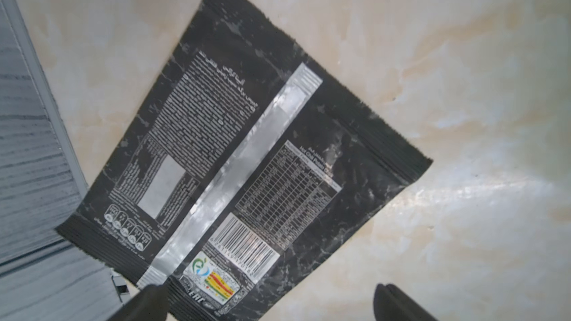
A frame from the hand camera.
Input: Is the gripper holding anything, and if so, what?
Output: Nothing clearly held
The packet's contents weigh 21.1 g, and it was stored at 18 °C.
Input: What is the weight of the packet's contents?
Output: The packet's contents weigh 21.1 g.
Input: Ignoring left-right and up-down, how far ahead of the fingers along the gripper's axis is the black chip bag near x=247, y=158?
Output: Approximately 6.9 centimetres.
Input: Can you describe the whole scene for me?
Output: A dark, wrinkled packet lies on a shiny cream surface with a marbled look, showing its printed back with a silvery seam down the middle. Part of a grey, streaky surface is visible at the left. Two dark, blurry shapes that look like gripper fingertips show at the bottom edge.
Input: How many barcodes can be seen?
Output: There is one barcode.
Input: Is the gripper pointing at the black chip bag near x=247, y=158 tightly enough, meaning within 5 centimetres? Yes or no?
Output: Yes
